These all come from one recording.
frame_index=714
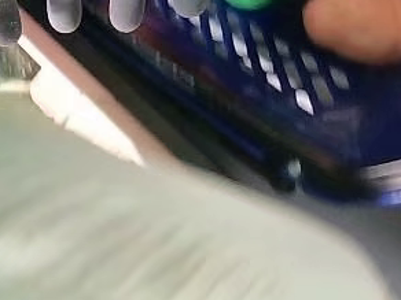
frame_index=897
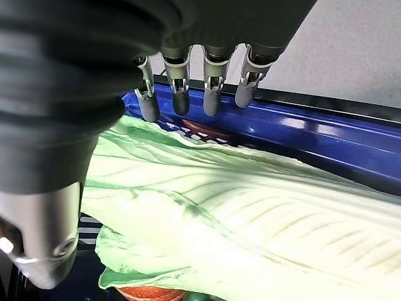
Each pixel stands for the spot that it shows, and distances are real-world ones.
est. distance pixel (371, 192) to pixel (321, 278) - 0.051 m
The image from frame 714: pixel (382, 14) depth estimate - 0.426 m
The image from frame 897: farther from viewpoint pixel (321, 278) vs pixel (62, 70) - Pixel (321, 278)
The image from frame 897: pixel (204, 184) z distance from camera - 0.131 m
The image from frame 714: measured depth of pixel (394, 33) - 0.425 m
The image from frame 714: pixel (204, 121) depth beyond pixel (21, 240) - 0.261 m
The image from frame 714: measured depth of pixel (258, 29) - 0.467 m
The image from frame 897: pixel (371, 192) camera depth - 0.111 m
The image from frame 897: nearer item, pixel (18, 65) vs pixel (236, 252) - Pixel (18, 65)
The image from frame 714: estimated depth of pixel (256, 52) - 0.447 m
